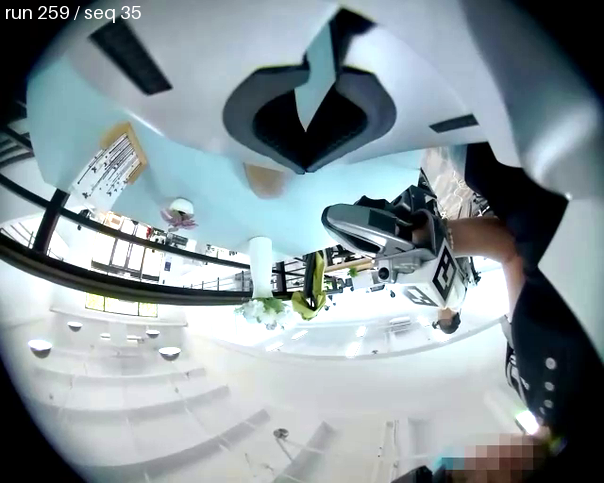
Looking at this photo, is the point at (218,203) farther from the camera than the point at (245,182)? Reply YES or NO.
YES.

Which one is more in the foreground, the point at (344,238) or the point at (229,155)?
The point at (344,238).

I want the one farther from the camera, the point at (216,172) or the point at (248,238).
The point at (248,238).

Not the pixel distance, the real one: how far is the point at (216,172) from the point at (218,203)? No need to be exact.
About 0.11 meters.

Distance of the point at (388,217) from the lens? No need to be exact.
About 0.14 meters.

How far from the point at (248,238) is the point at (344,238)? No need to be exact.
About 0.48 meters.

